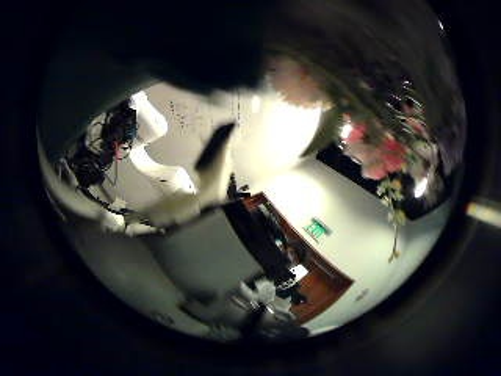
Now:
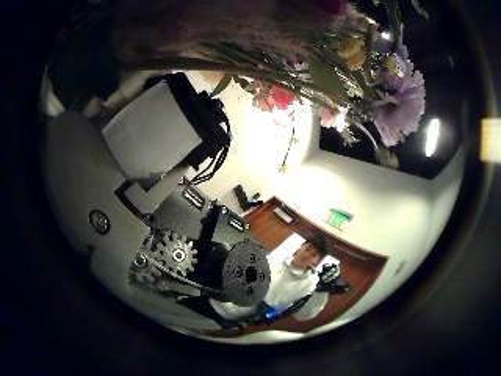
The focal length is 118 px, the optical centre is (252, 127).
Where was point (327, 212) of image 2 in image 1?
[308, 221]
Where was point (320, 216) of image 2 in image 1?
[301, 223]
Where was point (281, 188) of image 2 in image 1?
[270, 187]
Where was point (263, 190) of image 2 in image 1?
[253, 183]
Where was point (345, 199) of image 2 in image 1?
[326, 213]
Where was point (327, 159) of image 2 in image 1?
[319, 171]
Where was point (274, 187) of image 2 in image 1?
[264, 184]
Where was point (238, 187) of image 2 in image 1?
[232, 174]
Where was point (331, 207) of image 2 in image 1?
[312, 217]
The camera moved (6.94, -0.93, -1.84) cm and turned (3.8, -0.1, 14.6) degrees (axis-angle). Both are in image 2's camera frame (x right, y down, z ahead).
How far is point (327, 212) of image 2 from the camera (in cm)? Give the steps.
Match in image 1: (308, 221)
Lens distortion: too large to triangulate
Depth ≈ 109.4 cm
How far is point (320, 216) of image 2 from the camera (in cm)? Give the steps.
Match in image 1: (301, 223)
Lens distortion: too large to triangulate
Depth ≈ 108.0 cm
